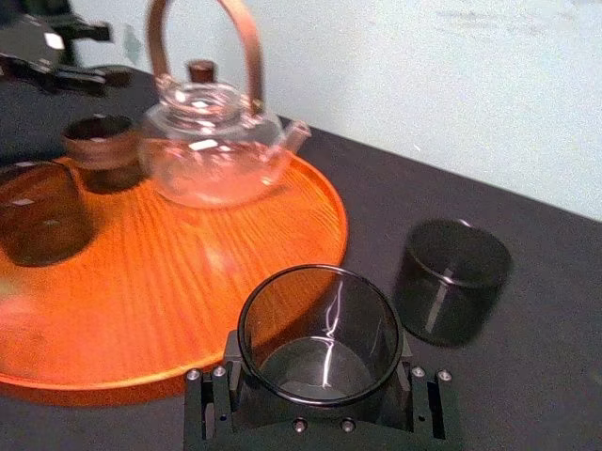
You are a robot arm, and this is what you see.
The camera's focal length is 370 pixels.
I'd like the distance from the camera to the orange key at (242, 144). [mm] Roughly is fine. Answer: This photo doesn't show any orange key.
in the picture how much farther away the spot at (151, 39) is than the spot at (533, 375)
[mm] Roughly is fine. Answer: 112 millimetres more distance.
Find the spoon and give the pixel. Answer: I can't answer that: there isn't a spoon in the photo.
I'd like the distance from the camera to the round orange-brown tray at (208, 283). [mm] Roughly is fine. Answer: Around 279 millimetres.
